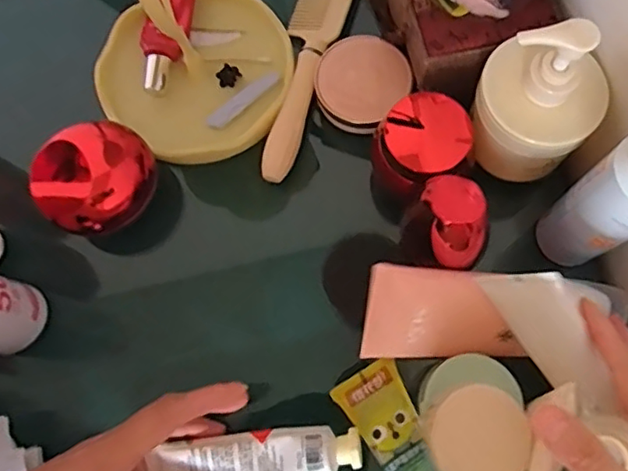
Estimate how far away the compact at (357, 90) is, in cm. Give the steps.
Edges: (364, 34), (364, 134)
Physical size ≈ 7.5 cm
Size in pixels = 134 - 34 = 100 px
Focal length ≈ 590 px
Depth = focal length × physical size / size in pixels = 590 × 7.5 / 100 = 44.2 cm
